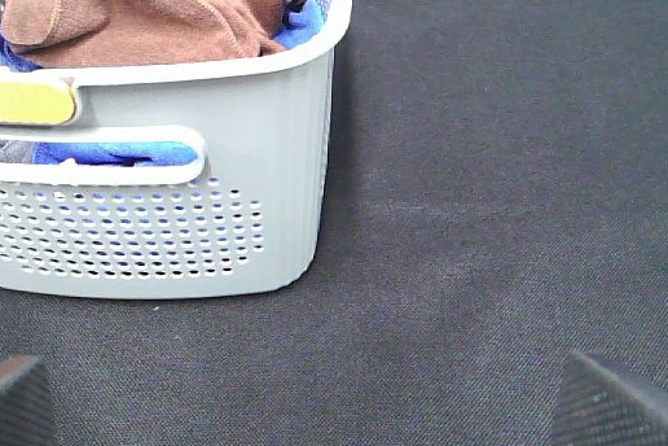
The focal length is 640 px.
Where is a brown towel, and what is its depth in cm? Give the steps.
Position in the image: (83, 7)
Edges: (7, 8), (282, 8)
Size in the image = 282 - 7 = 275 px
Actual size ≈ 21.4 cm
Depth = focal length * actual size / size in the image = 640 * 21.4 / 275 = 49.8 cm
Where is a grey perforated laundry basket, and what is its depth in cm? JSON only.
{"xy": [222, 224], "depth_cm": 36.1}
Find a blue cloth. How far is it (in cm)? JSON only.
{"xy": [302, 23], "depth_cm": 54.9}
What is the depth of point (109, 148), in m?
0.402
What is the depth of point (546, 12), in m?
0.642
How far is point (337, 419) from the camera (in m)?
0.374
